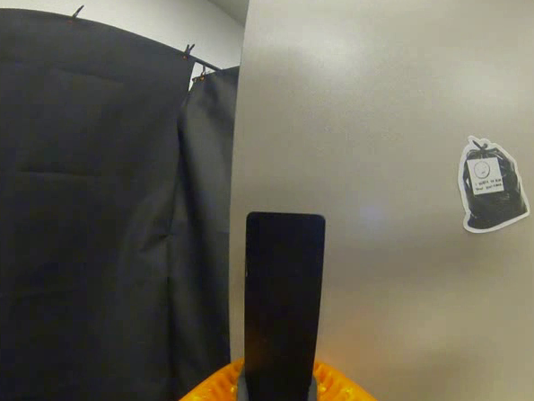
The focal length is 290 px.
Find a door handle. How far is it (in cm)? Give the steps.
Pixel: (284, 325)
Opposite edges: (244, 328), (318, 332)
Span in pixels = sqrt((318 - 244)^2 + (332 - 328)^2) = 74 px
Real span: about 3.0 cm
Distance from the camera = focal length * real span / span in pixels = 290 * 3.0 / 74 = 11.8 cm
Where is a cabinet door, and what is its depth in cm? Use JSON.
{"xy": [417, 173], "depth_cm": 12.9}
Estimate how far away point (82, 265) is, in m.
0.637
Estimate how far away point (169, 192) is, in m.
0.869
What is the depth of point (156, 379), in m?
0.681
